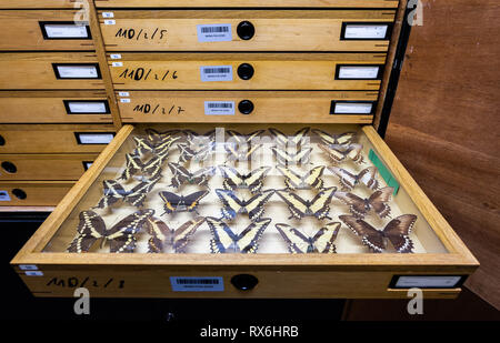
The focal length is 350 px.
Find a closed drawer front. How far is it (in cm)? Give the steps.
Position in the image: (249, 30)
Endpoints: (102, 30), (389, 30)
Size in pixels = 389 - 102 = 287 px
True size: about 45.3 cm
Distance from the camera = focal length * true size / size in pixels = 350 * 45.3 / 287 = 55.2 cm
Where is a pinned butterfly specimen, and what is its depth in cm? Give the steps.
Position in the image: (111, 234)
Endpoints: (70, 243), (153, 213)
Size in pixels = sqrt((153 - 70)^2 + (243 - 213)^2) = 88 px
True size: about 11.0 cm
Distance from the camera = focal length * true size / size in pixels = 350 * 11.0 / 88 = 43.8 cm
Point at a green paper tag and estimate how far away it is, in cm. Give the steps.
Position in the image: (383, 171)
Endpoints: (370, 149), (397, 192)
Size in pixels = sqrt((397 - 370)^2 + (192 - 149)^2) = 51 px
True size: about 7.6 cm
Distance from the camera = focal length * true size / size in pixels = 350 * 7.6 / 51 = 52.2 cm
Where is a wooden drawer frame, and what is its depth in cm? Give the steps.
Position in the image: (228, 265)
Endpoints: (11, 262), (475, 259)
Size in pixels = sqrt((475 - 11)^2 + (262 - 259)^2) = 464 px
True size: about 49.2 cm
Distance from the camera = focal length * true size / size in pixels = 350 * 49.2 / 464 = 37.1 cm
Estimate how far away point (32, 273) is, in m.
0.381
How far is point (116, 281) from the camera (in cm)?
38.6
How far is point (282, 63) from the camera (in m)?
0.589
